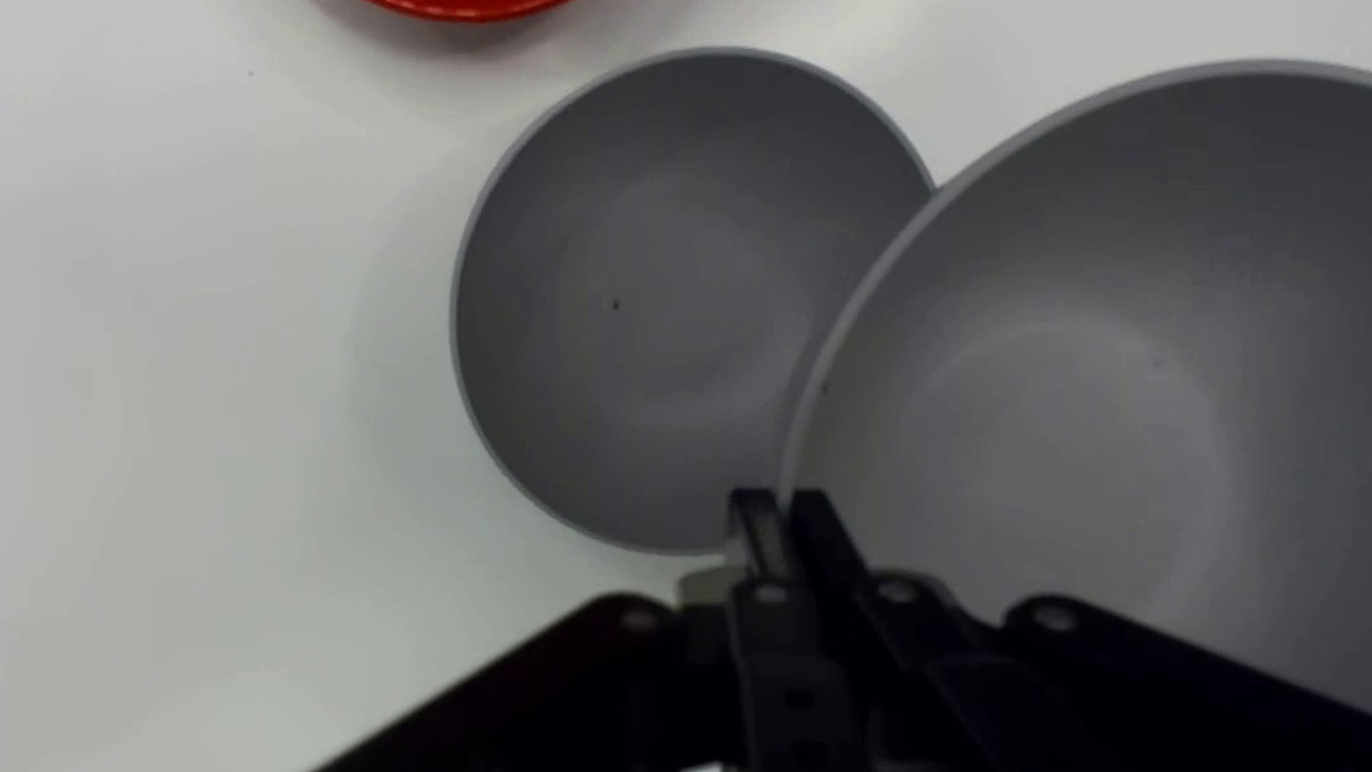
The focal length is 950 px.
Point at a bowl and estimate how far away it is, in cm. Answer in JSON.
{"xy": [697, 202], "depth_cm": 35.1}
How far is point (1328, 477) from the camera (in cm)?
22.4
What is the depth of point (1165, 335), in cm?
22.6
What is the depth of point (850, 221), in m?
0.337
